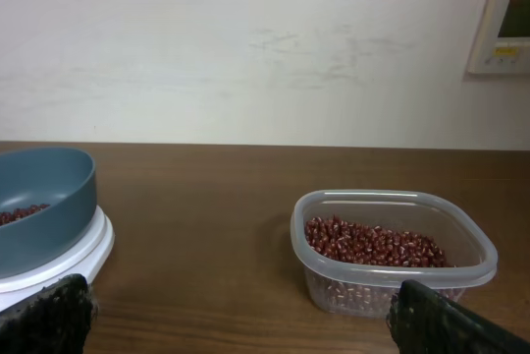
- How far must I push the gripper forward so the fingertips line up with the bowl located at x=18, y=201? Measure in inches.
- 10 inches
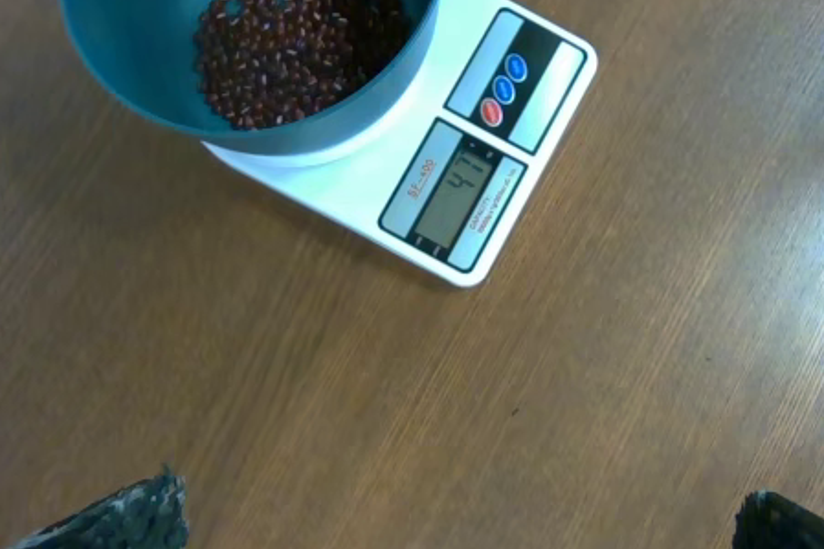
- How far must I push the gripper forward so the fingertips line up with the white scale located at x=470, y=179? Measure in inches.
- 10 inches
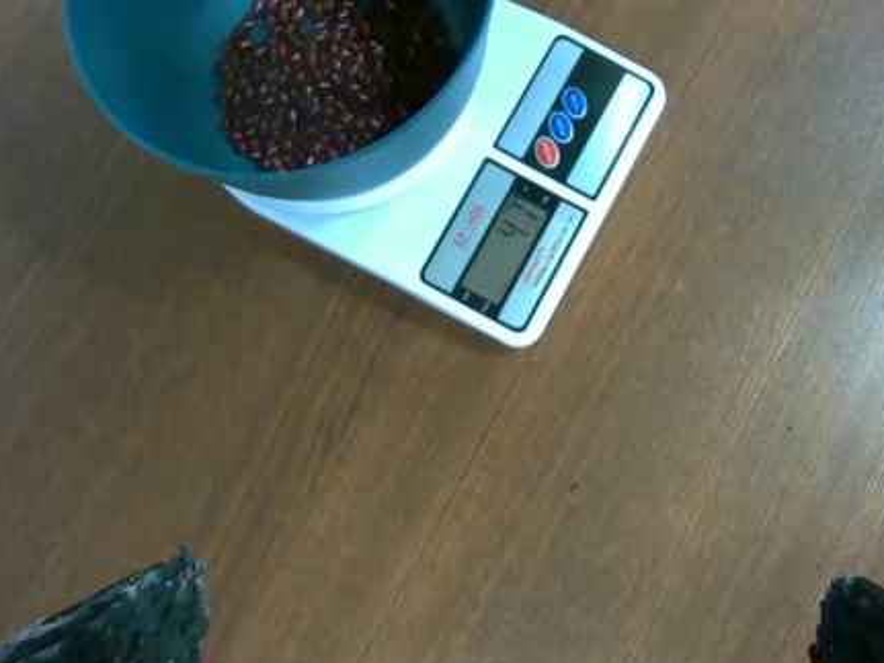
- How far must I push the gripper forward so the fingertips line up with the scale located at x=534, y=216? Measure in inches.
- 10 inches
